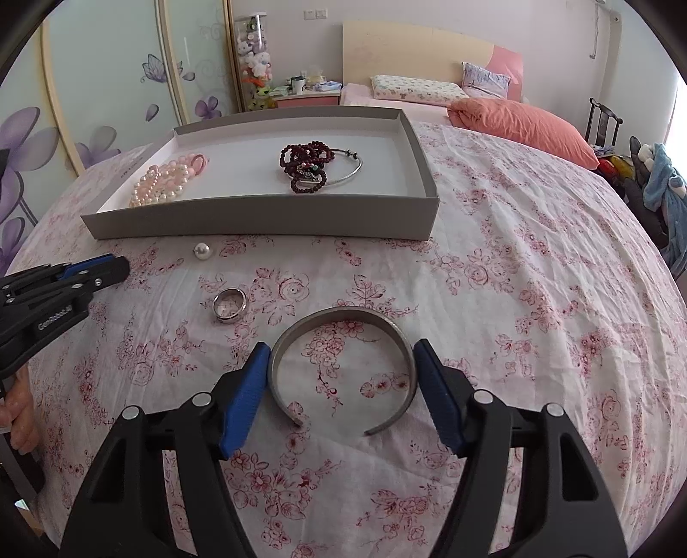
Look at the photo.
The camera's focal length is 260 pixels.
Between the orange pillow at pixel (524,124) and the spot at pixel (173,129), the one lying at greater depth is the orange pillow at pixel (524,124).
Between the spot at pixel (468,264) and the spot at pixel (168,339), the one lying at greater depth is the spot at pixel (468,264).
Between the spot at pixel (464,244) and the bedspread at pixel (537,300), the one lying at greater depth is the spot at pixel (464,244).
Between the spot at pixel (413,319) and the spot at pixel (174,250), the one lying at greater depth is the spot at pixel (174,250).
The camera is separated from the spot at pixel (317,281) by 15.4 centimeters.
In the real scene, the orange pillow at pixel (524,124) and the bedspread at pixel (537,300) are separated by 111.9 centimeters, point to point.
The direct distance between the spot at pixel (168,339) and the spot at pixel (464,244) works out to 20.3 centimeters.
